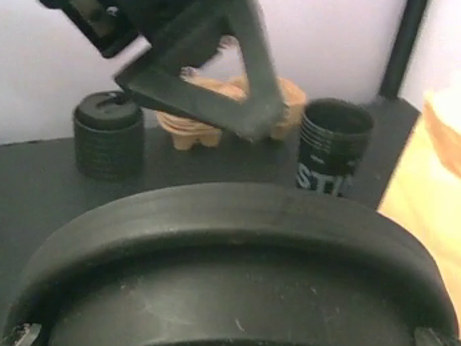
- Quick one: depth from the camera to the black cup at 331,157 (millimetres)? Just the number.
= 602
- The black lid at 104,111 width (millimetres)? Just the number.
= 79
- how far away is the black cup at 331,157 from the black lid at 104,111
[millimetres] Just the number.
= 279
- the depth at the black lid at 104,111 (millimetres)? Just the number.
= 639
